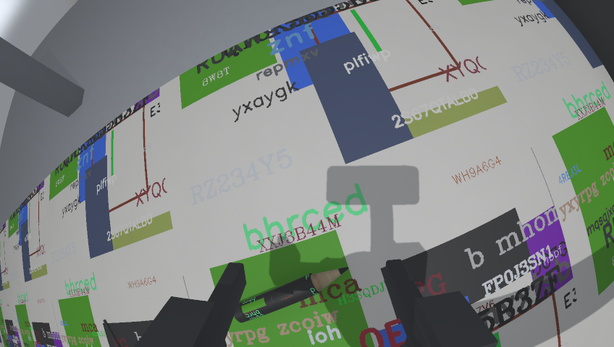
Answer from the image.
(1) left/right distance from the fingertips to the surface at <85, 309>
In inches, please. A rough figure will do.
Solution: 12 inches left.
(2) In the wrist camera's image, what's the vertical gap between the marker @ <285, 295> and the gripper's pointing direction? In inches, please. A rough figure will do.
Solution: 2 inches down.
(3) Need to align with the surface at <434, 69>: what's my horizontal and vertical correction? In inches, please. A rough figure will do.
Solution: 4 inches right / 5 inches up.
